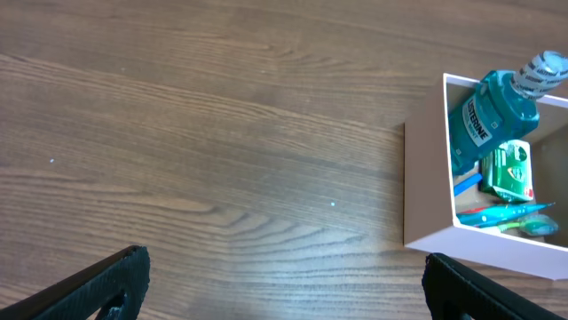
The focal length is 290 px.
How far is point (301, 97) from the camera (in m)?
0.43
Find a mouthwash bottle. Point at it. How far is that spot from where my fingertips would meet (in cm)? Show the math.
Where the fingertips would meet: pixel (282, 263), depth ~ 9.5 cm
Mouthwash bottle: pixel (495, 116), depth ~ 28.5 cm
Ahead = object depth - fingertip depth = 28.5 - 9.5 = 19.0 cm
Right of the fingertips ~ 21.1 cm
Down from the fingertips ~ -7.8 cm
Total distance = sqrt(ahead**2 + right**2 + down**2) = sqrt(19.0**2 + 21.1**2 + (-7.8)**2) = 29.4 cm
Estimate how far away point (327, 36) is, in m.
0.49
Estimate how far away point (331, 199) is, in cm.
36.3
